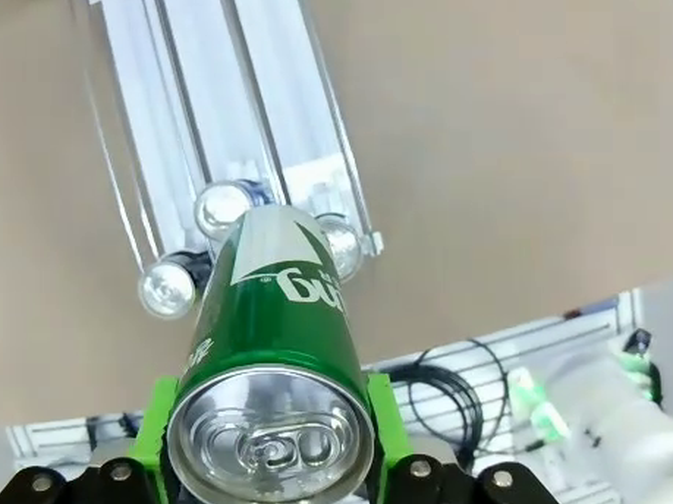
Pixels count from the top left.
The straight-line distance between the green can at (x=274, y=386) and the point at (x=279, y=421) is 0.3 inches.
The photo places the green can at (x=274, y=386) at a depth of 4.6 inches.
In this image, the depth of the point at (x=279, y=421) is roughly 4.5 inches.
